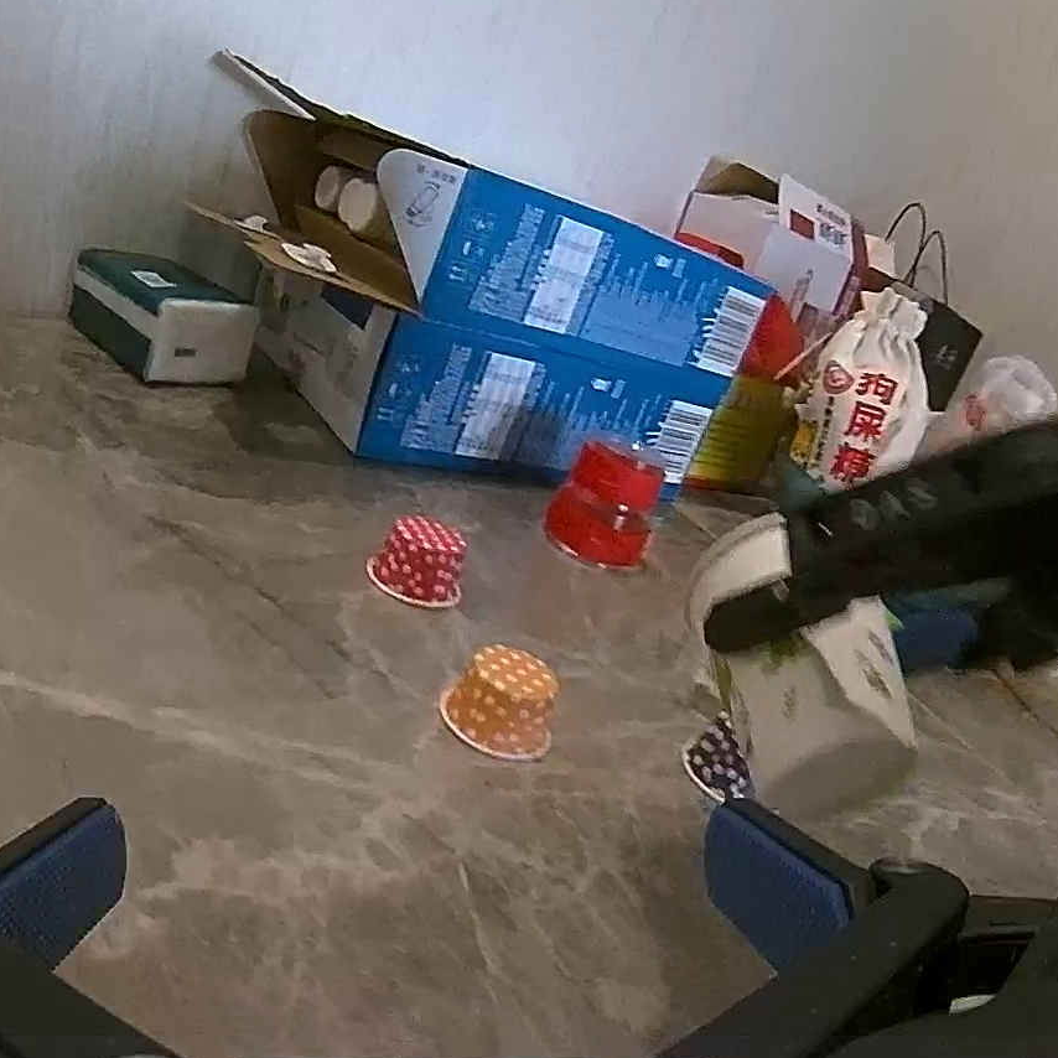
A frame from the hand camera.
The real width of the red cup @ x=606, y=506 is roughly 6.3 cm.
The grey marble table @ x=191, y=586 has a depth from the camera of 41.7 cm.
